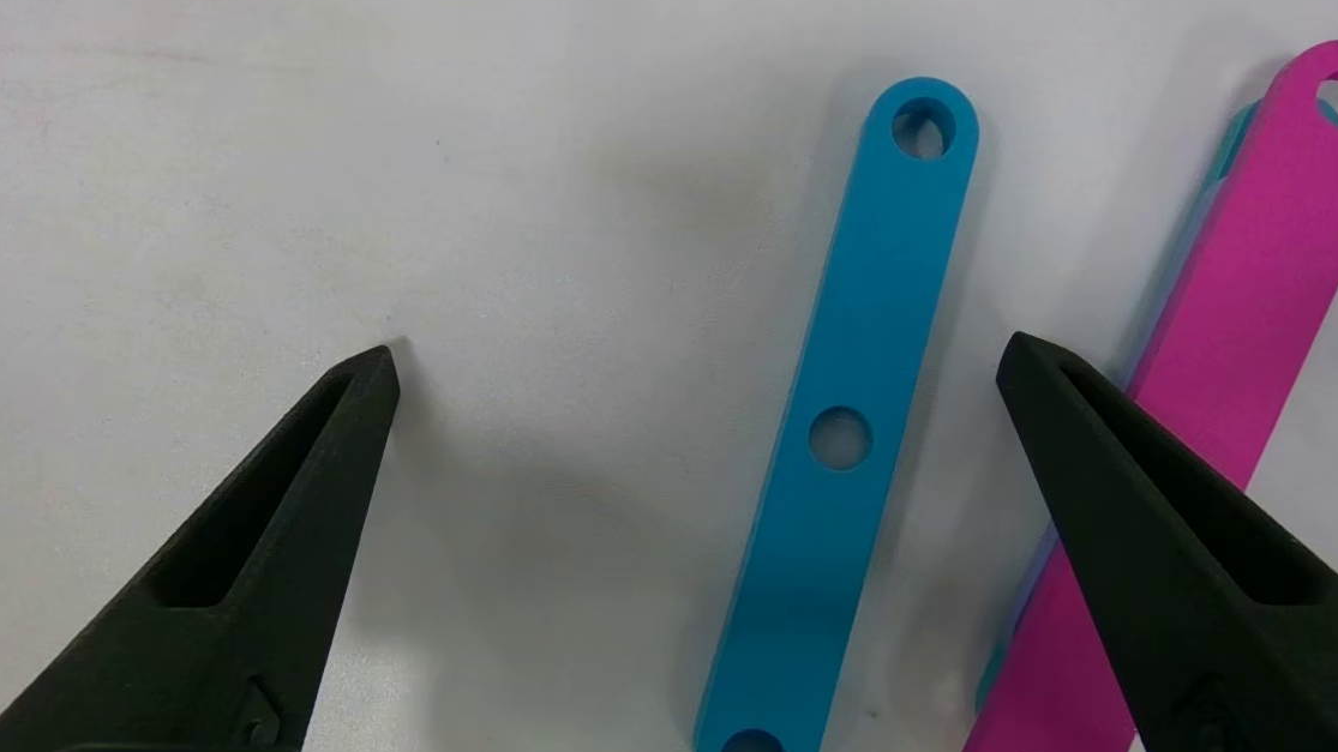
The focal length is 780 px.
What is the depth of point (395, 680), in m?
0.125
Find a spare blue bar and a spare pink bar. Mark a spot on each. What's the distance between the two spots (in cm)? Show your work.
Spare blue bar: pixel (849, 443), depth ≈ 12.4 cm
Spare pink bar: pixel (1245, 358), depth ≈ 11.4 cm
Difference in the image plane ≈ 5.7 cm
Depth difference = 12.4 − 11.4 = 1.0 cm
Straight-line distance = √(difference in the image plane² + depth difference²) = √(5.7² + 1.0²) = 5.8 cm
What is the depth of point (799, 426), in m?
0.119
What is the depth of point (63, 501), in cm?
12.8
